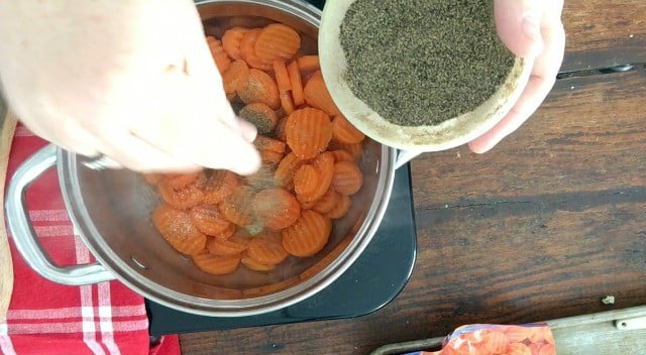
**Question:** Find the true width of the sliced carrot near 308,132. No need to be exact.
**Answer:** 3 centimetres

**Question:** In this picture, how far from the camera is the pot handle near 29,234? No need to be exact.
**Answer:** 63 centimetres

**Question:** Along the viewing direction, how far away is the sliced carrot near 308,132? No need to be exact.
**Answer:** 69 centimetres

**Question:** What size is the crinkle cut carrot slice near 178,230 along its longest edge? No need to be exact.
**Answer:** 4 centimetres

